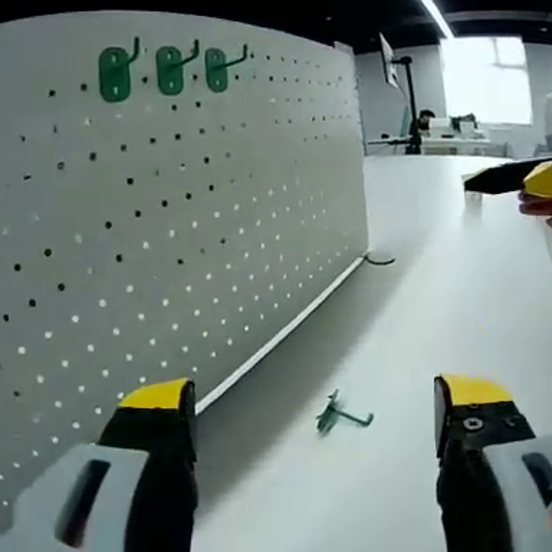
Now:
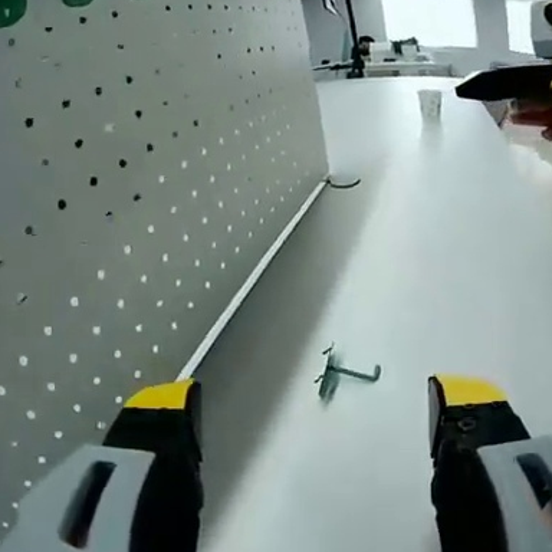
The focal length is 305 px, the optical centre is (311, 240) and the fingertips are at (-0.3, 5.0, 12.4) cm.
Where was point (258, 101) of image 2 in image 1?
[309, 181]
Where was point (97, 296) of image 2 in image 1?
[133, 332]
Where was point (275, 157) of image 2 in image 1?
[319, 231]
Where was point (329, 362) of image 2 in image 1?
[331, 404]
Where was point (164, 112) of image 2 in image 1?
[230, 188]
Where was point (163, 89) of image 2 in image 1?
[231, 169]
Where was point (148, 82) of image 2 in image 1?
[220, 163]
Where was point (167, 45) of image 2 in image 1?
[237, 132]
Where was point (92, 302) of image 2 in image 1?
[128, 336]
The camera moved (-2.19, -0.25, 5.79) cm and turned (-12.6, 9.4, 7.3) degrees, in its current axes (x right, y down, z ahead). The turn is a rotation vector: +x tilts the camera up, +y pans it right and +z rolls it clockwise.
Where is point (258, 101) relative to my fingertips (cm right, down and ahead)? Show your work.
Match in image 1: (309, 181)
Lens distortion: too large to triangulate
Depth by eye ~ 29.5 cm
Right of the camera ~ -5.7 cm
Down from the camera ~ -14.7 cm
From the fingertips = (right, down, depth) - fingertips = (-5.7, -14.7, 29.5) - (-0.3, 5.0, 12.4) = (-5.4, -19.7, 17.1) cm
Is that point where the fingertips would close? no
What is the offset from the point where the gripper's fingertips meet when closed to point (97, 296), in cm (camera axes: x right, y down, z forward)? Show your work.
Match in image 1: (133, 332)
Lens distortion: too large to triangulate
Depth by eye ~ 15.3 cm
Right of the camera ~ -13.4 cm
Down from the camera ~ 3.5 cm
From the fingertips = (right, down, depth) - fingertips = (-13.4, 3.5, 15.3) - (-0.3, 5.0, 12.4) = (-13.1, -1.5, 2.9) cm
Is that point where the fingertips would close? no
